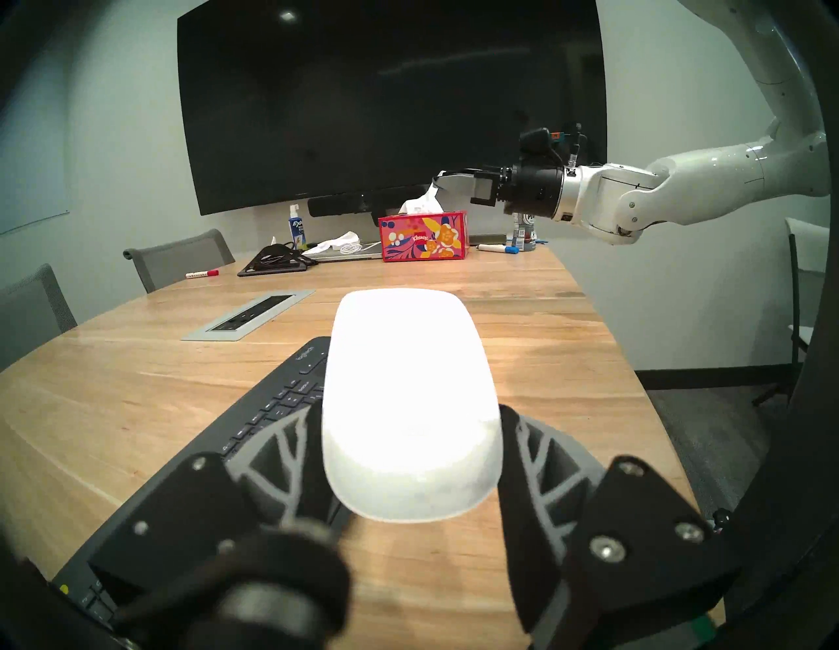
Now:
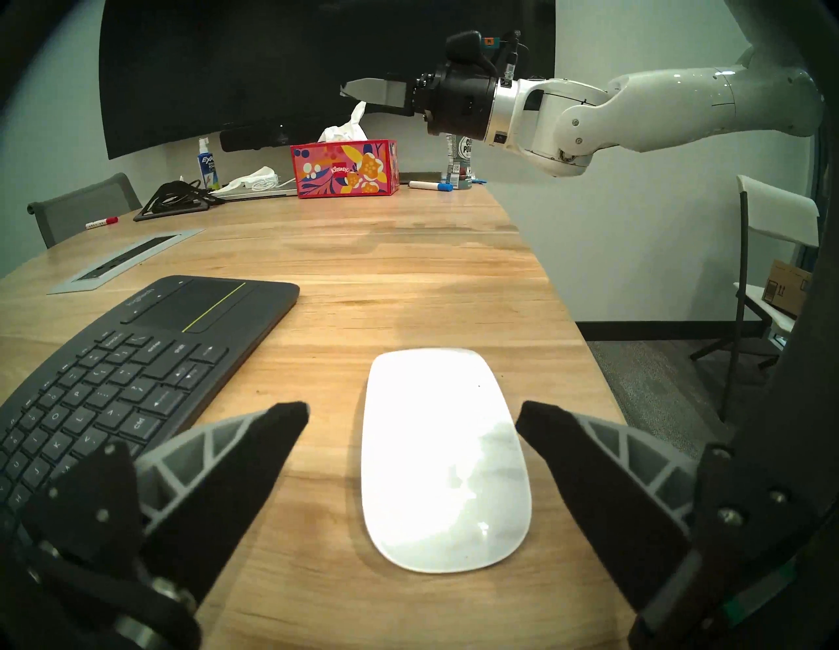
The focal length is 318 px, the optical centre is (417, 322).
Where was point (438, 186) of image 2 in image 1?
[505, 249]
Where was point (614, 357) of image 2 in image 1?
[680, 406]
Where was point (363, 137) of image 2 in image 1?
[440, 209]
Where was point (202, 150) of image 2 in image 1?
[292, 215]
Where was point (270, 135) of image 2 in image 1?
[353, 203]
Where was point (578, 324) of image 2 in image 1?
[644, 376]
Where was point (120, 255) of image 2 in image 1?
[244, 310]
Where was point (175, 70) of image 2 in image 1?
[264, 140]
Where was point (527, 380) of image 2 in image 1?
[606, 422]
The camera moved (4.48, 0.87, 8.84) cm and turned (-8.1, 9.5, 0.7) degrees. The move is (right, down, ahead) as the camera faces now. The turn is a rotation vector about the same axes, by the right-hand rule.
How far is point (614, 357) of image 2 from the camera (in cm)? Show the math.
Same point in image 1: (680, 406)
Lens distortion: too large to triangulate
Depth by eye ≈ 134.6 cm
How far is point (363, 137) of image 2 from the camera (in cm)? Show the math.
Same point in image 1: (440, 209)
Lens distortion: too large to triangulate
Depth by eye ≈ 70.9 cm
